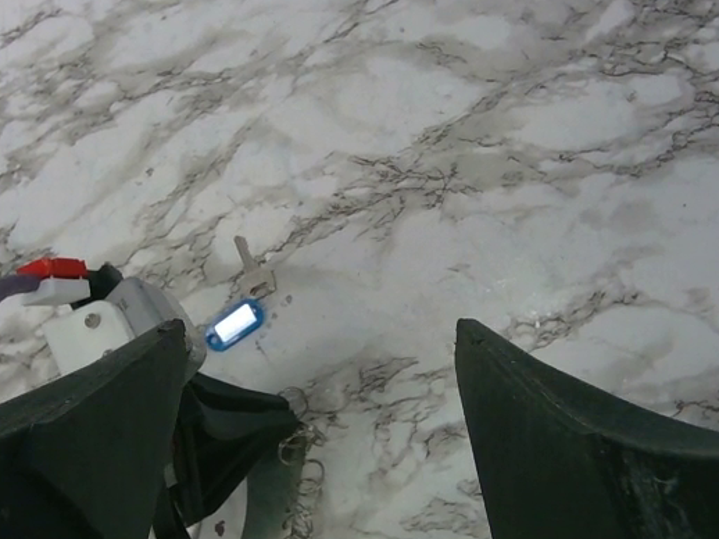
If the camera turned away from the blue tag at [243, 318] by mistake, from which edge of the view would the blue tag at [243, 318] leave, left or right? left
Would the blue tag at [243, 318] survive a crop that discards everything to the right of the gripper? yes
